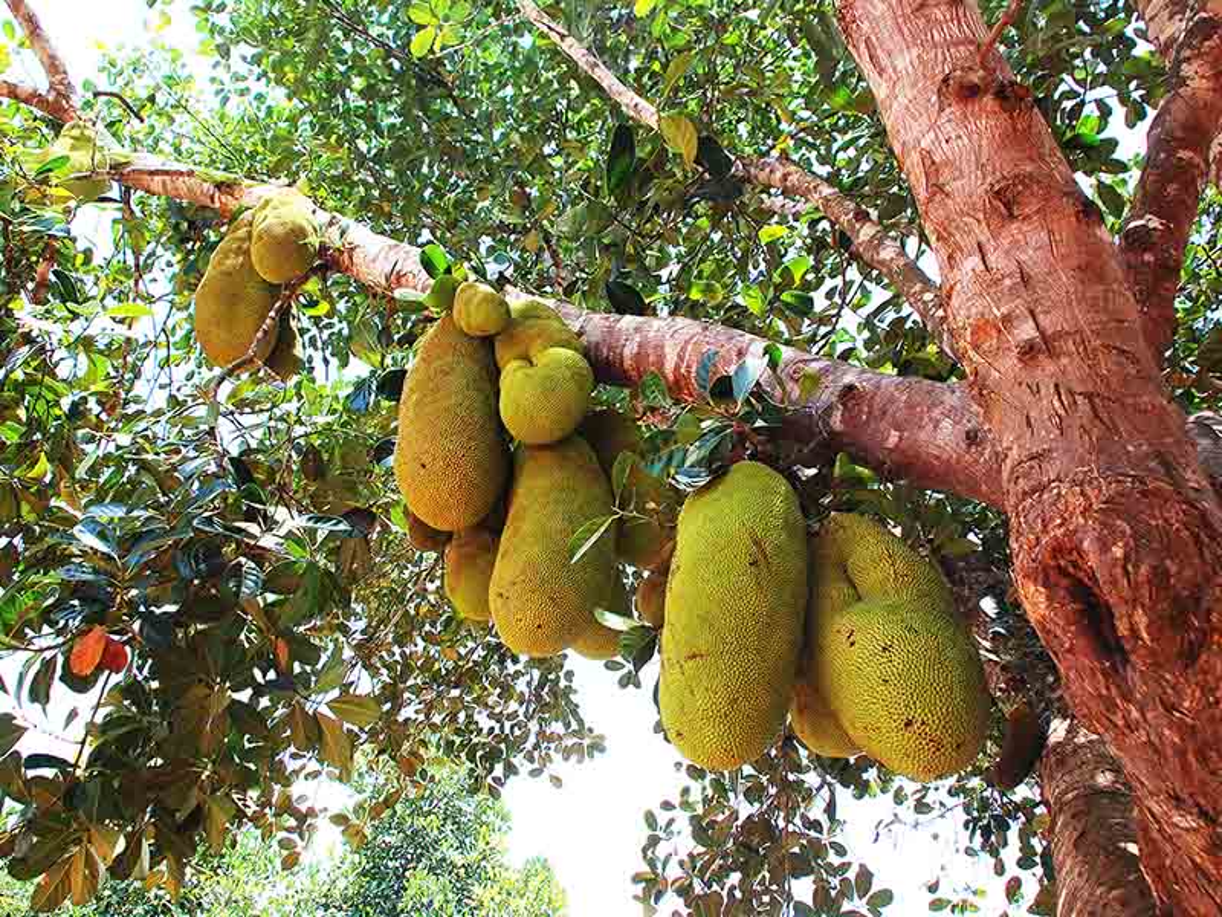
[INFO] depth at the large jackfruit seen at (732,618): 2.04 metres
[INFO] the point at (1144,236) camera range: 2.11 metres
[INFO] depth to the point at (969,259): 1.83 metres
[INFO] lens-to-point at (1102,286) distance: 1.75 metres
